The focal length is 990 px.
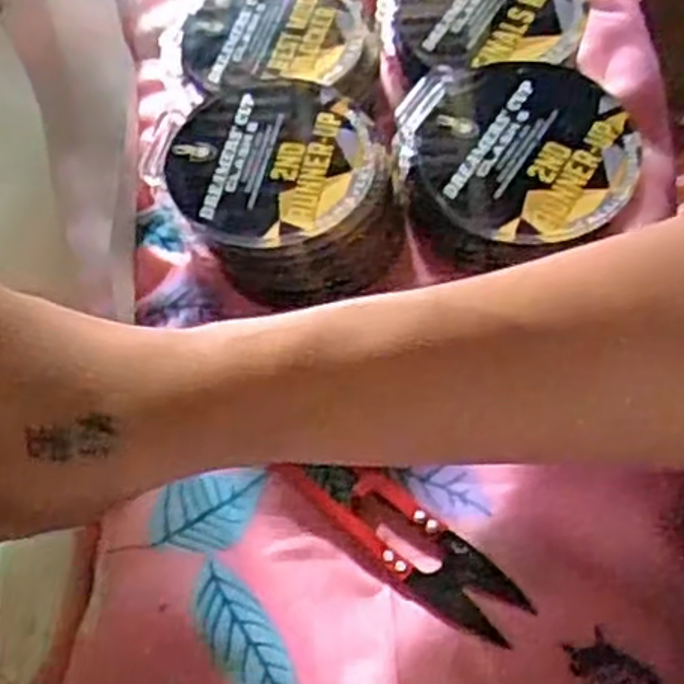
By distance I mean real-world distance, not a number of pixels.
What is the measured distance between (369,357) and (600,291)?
0.255 ft

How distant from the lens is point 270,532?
32.5 cm

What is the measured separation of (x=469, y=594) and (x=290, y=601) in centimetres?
5.6

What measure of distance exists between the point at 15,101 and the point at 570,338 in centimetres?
18.9

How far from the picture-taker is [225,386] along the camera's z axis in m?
0.241

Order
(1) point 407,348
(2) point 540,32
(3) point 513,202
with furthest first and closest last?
1. (2) point 540,32
2. (3) point 513,202
3. (1) point 407,348

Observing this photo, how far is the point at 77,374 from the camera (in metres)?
0.226

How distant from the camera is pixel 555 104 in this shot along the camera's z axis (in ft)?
1.167

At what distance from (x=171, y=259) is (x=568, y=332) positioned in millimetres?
168

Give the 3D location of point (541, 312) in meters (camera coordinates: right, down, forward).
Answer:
(0.056, -0.008, 0.278)

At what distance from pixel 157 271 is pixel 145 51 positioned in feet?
0.441

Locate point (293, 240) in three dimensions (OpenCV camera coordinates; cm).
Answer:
(-1.7, -3.5, 33.6)

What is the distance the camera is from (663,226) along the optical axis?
0.995 feet

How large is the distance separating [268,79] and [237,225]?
74 mm

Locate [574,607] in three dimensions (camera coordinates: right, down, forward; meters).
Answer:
(0.071, 0.081, 0.303)

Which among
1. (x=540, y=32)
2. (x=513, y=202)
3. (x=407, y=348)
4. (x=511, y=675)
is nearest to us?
(x=407, y=348)

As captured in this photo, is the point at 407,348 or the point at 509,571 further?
the point at 509,571

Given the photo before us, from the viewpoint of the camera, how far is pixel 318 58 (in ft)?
1.277

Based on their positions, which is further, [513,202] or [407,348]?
[513,202]

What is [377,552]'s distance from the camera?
1.034ft

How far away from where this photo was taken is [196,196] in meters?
0.347

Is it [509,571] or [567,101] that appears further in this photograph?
[567,101]

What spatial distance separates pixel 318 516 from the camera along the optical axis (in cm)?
32.5
